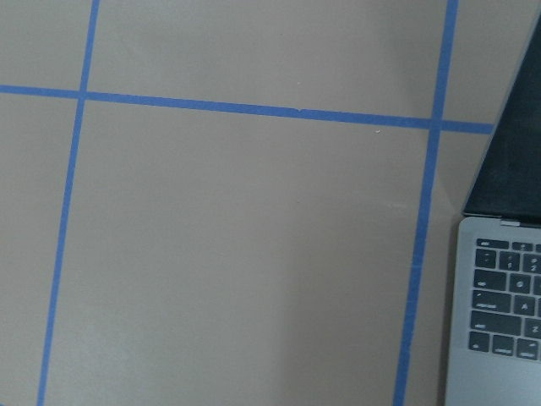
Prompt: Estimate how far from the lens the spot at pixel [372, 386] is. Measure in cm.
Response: 38.0 centimetres

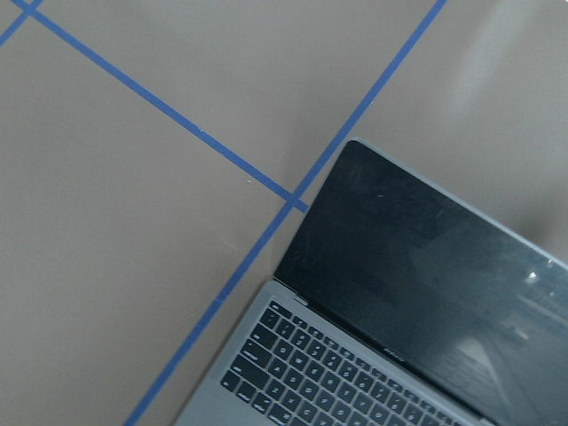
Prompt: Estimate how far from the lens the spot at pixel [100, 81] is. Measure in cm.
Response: 48.9 centimetres

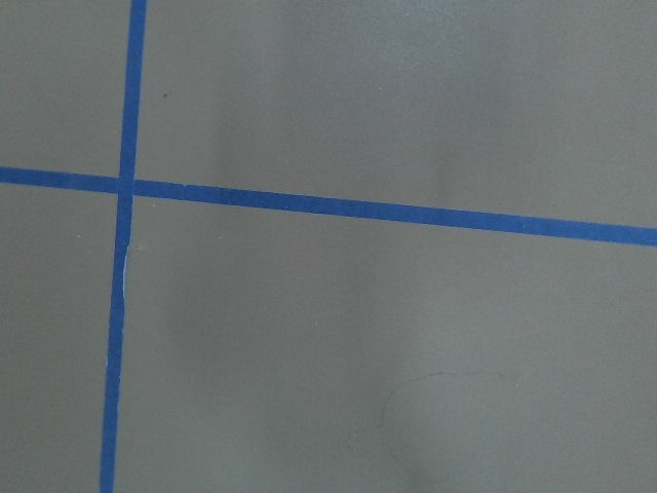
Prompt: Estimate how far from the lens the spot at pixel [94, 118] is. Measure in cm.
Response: 29.0 centimetres

